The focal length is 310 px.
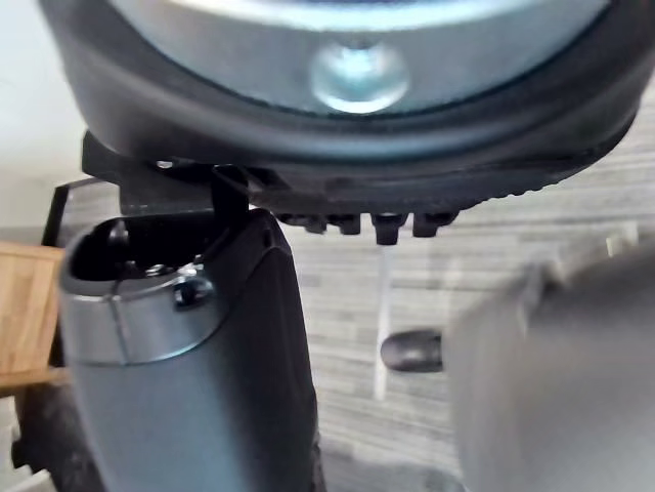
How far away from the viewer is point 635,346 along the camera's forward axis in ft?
0.37

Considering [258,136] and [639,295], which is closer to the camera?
[258,136]

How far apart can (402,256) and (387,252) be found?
31 millimetres

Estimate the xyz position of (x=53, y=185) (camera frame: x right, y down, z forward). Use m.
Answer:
(-0.988, -0.231, 1.082)

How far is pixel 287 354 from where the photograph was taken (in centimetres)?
7.0

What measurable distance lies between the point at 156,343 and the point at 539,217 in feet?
1.91

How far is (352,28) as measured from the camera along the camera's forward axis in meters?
0.04

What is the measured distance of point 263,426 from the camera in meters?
0.07

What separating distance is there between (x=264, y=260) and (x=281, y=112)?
0.03m

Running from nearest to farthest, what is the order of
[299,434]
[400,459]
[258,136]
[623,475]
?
[258,136] < [299,434] < [623,475] < [400,459]

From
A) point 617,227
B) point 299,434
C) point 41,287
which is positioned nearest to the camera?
point 299,434

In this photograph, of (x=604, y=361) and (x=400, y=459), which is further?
(x=400, y=459)

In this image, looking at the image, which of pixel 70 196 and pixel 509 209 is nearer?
pixel 509 209

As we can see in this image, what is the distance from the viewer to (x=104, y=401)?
0.05 meters

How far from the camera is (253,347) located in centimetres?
6.2

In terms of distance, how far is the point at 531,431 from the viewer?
5.54 inches

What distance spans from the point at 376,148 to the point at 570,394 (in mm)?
141

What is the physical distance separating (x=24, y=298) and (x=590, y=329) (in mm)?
1427

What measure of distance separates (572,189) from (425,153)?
569 millimetres

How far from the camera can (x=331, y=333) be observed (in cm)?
65.8

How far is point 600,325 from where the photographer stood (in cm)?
12.8

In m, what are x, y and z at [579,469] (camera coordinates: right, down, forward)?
(0.092, 0.082, 0.113)

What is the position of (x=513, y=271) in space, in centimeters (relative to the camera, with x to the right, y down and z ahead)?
(29.8, 3.4, 51.4)
